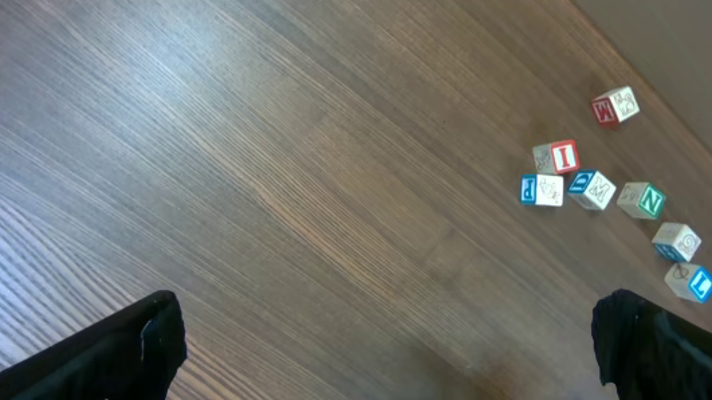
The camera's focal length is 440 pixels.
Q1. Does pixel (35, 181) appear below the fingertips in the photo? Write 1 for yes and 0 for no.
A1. 0

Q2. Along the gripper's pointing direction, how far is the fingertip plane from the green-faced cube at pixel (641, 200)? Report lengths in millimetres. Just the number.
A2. 325

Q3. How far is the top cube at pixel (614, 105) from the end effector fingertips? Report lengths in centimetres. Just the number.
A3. 44.1

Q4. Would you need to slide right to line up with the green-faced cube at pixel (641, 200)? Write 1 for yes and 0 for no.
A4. 1

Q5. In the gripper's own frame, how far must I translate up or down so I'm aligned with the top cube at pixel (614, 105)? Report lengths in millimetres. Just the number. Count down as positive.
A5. 78

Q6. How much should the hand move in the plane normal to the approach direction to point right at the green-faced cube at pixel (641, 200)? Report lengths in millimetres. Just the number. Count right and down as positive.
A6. [260, 170]

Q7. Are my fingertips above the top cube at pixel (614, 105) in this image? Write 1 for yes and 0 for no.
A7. 0

